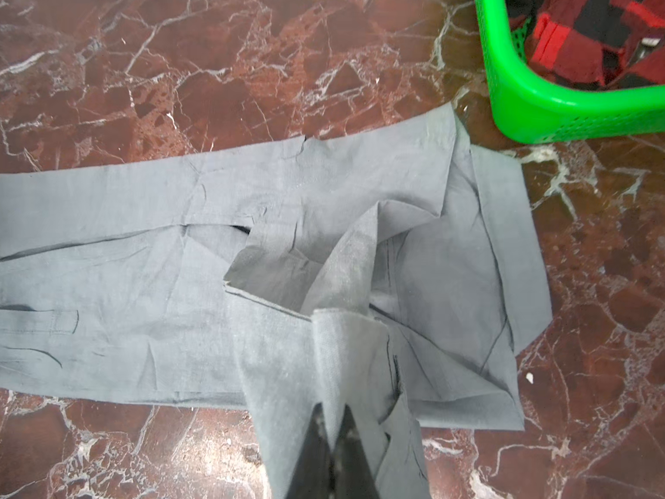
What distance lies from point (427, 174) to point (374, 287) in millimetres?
111

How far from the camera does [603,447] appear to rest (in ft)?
0.744

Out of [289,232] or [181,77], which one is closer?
[289,232]

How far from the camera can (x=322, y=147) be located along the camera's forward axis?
1.017ft

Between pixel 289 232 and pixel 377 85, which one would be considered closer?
pixel 289 232

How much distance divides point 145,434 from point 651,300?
46.4 cm

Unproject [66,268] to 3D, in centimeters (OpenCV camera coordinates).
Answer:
(-30.3, 2.0, 32.5)

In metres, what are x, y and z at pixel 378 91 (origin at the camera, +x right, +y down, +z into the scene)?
(0.053, -0.169, 0.334)

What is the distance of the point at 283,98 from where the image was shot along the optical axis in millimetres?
351

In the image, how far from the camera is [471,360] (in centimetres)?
24.8

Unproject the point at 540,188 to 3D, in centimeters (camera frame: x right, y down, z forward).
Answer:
(20.1, -5.5, 28.5)

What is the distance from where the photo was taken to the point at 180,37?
15.77 inches

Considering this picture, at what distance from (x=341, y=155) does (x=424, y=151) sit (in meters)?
0.083

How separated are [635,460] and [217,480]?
33.6 cm

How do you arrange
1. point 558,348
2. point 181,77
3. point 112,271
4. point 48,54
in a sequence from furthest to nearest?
1. point 48,54
2. point 181,77
3. point 112,271
4. point 558,348

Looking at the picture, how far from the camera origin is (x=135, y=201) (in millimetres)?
336

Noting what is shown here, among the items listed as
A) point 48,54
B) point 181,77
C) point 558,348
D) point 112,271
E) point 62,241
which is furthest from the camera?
point 48,54

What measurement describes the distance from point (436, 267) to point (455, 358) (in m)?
0.074

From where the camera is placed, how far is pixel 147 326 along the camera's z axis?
30.1cm

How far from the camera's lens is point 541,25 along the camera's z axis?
0.259 meters

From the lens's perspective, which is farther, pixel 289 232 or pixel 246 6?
pixel 246 6

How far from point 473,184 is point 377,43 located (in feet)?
0.684

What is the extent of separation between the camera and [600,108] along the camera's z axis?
0.196 metres
